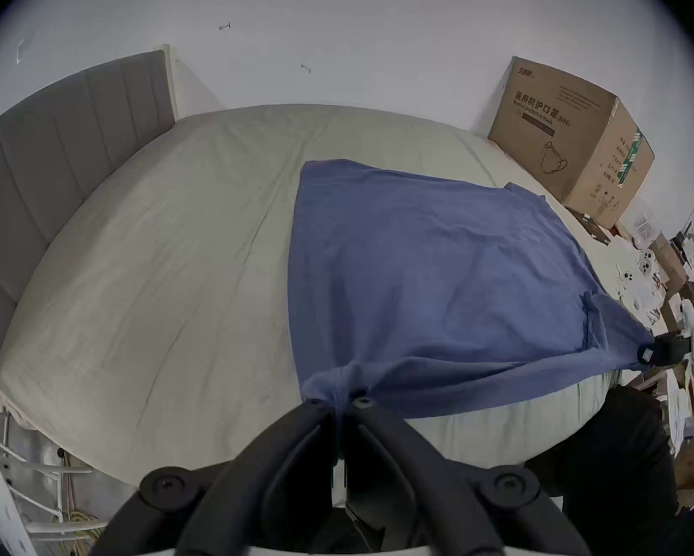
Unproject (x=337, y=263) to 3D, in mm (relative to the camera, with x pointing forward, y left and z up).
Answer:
(278, 11, 16)

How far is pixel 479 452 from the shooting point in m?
0.169

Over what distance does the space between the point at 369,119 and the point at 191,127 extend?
0.644m

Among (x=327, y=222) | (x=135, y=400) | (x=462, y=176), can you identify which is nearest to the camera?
(x=135, y=400)

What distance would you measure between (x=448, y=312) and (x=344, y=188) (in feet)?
0.856

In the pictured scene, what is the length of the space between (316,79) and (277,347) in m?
1.052

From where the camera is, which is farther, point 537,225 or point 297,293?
point 537,225

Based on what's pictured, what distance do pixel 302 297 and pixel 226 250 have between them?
0.125 meters

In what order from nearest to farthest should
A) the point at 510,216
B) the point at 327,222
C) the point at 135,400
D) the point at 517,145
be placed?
the point at 135,400, the point at 327,222, the point at 510,216, the point at 517,145

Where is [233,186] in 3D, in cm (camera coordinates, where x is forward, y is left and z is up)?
(37.6, 19.7, 16.3)

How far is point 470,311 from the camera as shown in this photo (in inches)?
9.92

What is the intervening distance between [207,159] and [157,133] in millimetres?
517

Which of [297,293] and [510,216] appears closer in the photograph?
[297,293]

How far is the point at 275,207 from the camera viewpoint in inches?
13.52

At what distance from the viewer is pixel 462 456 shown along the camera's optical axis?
166 millimetres

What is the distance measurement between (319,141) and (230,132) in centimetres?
28.8

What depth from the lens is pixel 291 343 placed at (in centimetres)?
21.5

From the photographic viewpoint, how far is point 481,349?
218 millimetres

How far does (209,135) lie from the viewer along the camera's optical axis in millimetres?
564

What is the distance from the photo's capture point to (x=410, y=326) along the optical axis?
0.750 ft

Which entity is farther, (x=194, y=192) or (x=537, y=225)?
(x=537, y=225)

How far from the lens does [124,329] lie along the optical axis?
0.622ft

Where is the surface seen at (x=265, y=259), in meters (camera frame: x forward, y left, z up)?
(0.276, 0.096, 0.022)
